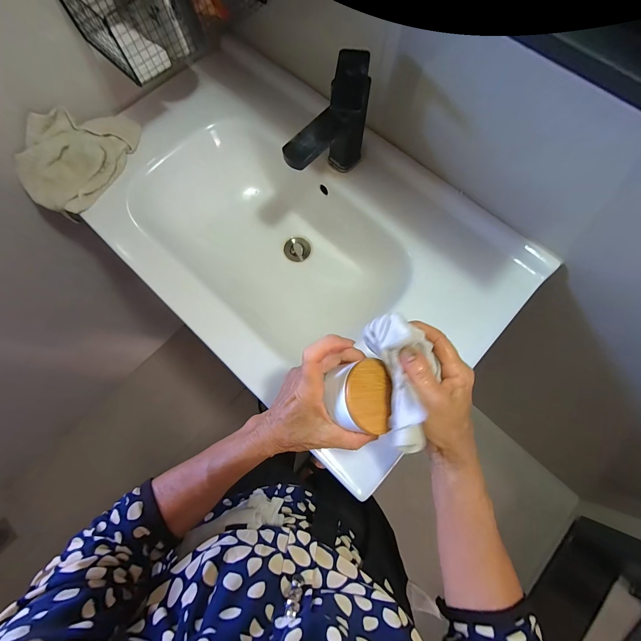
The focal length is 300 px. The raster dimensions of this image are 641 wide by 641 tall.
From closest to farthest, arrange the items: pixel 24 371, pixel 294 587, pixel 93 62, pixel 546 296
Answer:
pixel 294 587
pixel 93 62
pixel 24 371
pixel 546 296

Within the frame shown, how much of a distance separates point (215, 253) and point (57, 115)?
1.138ft

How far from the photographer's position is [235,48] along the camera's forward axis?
0.668 meters

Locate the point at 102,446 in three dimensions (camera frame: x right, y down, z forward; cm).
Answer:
(-95.7, 55.5, 129.7)

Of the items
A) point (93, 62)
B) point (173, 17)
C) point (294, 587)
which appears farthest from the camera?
point (93, 62)

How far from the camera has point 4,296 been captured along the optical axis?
836mm

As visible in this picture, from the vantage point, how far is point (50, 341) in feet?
3.329

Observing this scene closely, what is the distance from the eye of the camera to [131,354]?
48.62 inches

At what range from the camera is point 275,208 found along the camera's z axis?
65.3cm

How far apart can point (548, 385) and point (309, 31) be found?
1.379 meters

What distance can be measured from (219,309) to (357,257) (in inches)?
11.06

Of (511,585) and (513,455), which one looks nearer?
(511,585)

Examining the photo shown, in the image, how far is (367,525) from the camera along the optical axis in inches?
15.31

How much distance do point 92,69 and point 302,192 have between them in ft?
1.370

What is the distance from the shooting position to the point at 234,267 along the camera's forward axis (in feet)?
1.873

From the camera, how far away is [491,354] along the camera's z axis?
1.351 metres

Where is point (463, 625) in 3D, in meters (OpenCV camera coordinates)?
(0.125, 0.267, 0.258)

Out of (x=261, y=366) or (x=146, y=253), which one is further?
(x=146, y=253)

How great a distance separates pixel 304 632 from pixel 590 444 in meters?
1.301

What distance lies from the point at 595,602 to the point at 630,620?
4.02 inches

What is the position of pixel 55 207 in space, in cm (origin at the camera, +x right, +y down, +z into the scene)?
(-47.6, -20.3, 53.1)

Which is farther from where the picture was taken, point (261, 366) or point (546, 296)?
point (546, 296)

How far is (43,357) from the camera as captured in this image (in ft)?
3.371
